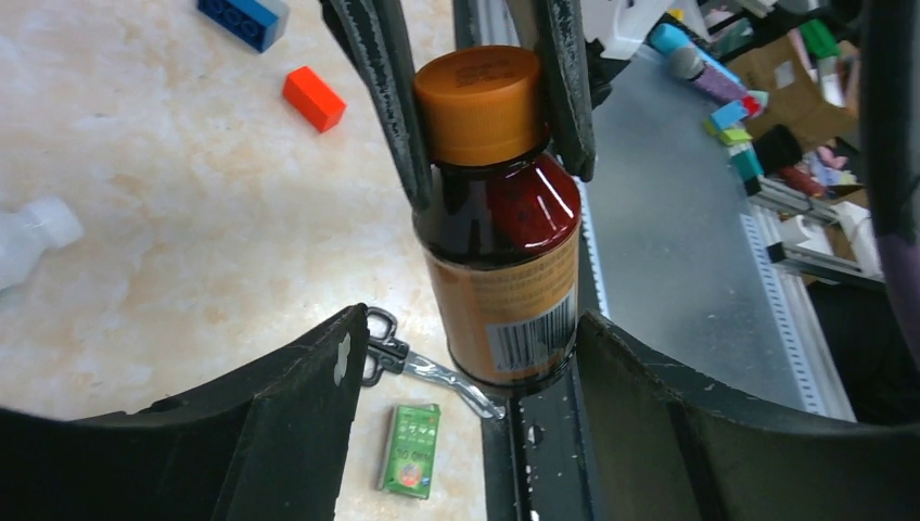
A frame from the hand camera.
Looking down the gripper's axis, the fingertips are behind the white bottle at (42, 227) by 10 centimetres.
The brown bottle at (496, 227) lies at roughly 11 centimetres from the camera.
The lateral correction needed for the white bottle at (42, 227) is to the left.
